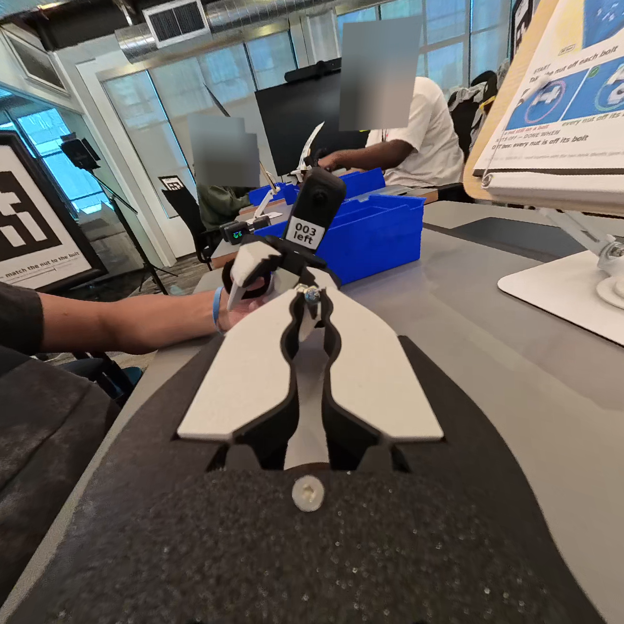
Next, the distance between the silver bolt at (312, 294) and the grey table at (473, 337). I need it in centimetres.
21.6
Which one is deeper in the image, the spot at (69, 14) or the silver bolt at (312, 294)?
spot at (69, 14)
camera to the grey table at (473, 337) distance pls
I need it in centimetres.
26.9
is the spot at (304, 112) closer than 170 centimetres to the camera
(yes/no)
No.
